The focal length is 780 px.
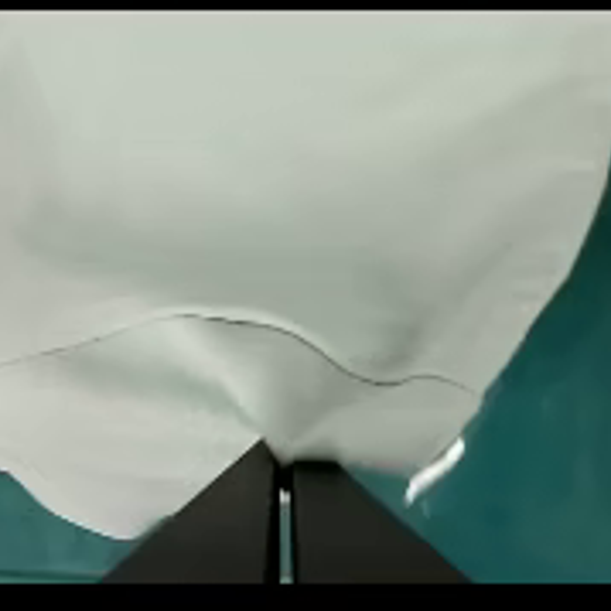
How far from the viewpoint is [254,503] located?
5.03 inches

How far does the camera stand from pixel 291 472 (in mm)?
144

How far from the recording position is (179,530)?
0.116 m

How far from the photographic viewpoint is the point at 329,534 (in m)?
0.116

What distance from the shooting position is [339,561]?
0.108m

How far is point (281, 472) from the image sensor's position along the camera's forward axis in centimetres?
14.6

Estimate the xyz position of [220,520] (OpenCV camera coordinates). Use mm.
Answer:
(-13, 34, 120)

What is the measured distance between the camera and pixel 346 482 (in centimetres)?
13.7

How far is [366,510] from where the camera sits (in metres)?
0.125

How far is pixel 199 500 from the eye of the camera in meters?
0.128
